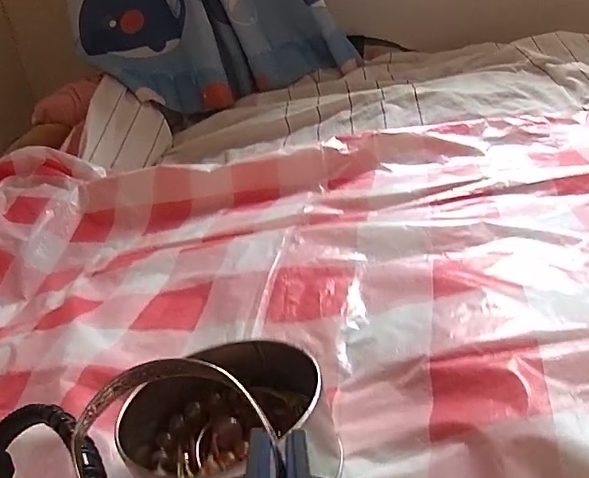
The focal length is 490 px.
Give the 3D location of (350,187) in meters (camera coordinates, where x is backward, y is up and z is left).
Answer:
(-0.510, 0.054, -0.059)

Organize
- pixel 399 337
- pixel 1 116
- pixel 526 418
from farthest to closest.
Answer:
pixel 1 116 → pixel 399 337 → pixel 526 418

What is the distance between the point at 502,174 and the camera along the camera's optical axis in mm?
431

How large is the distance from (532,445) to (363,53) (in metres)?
0.999

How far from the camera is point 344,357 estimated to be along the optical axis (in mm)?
274

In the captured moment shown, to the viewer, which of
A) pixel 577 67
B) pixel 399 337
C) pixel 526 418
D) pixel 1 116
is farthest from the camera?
pixel 1 116

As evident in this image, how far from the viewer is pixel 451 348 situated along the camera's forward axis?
0.241 m

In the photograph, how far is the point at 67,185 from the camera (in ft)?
2.148

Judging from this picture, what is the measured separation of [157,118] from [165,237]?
0.446 metres

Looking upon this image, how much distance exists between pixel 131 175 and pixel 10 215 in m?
0.178

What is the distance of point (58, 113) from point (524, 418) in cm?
93.0

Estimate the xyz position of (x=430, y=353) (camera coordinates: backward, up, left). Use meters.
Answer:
(-0.245, -0.058, -0.072)

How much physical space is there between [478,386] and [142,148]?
0.756 m

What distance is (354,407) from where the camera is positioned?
0.785 feet

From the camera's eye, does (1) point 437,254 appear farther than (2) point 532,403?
Yes

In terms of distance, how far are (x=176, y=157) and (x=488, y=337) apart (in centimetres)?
71.4

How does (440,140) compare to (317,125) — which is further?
(317,125)

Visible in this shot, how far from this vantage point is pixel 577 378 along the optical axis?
186 mm

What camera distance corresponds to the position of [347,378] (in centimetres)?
25.9

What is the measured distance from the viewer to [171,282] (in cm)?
41.0

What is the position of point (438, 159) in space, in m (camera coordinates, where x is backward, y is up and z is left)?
(-0.527, 0.093, -0.159)

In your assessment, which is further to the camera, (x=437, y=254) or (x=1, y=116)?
(x=1, y=116)

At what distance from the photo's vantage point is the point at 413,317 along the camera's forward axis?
0.912ft
